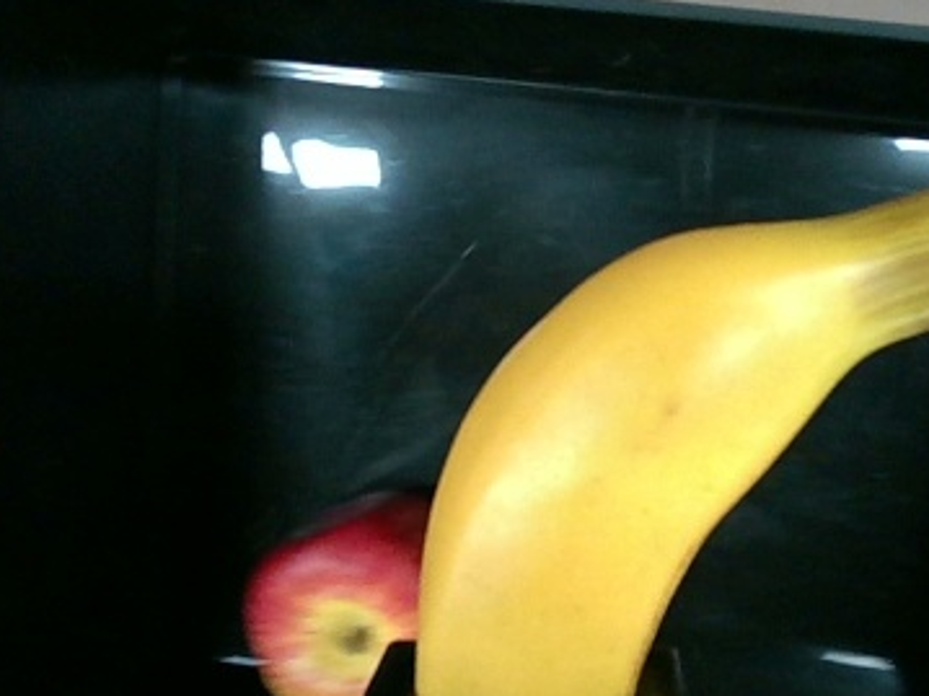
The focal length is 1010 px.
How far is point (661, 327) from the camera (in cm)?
13.0
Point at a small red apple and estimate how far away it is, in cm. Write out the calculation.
Position in the image: (335, 593)
Opposite edges: (269, 688), (415, 497)
Size in the image = √((415 - 269)² + (688 - 497)²) = 240 px
Real size ≈ 7.4 cm
Depth = focal length · real size / size in the image = 1010 · 7.4 / 240 = 31.1 cm
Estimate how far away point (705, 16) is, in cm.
23.2
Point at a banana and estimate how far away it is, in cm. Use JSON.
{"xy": [645, 404], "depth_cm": 12.8}
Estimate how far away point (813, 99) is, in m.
0.317
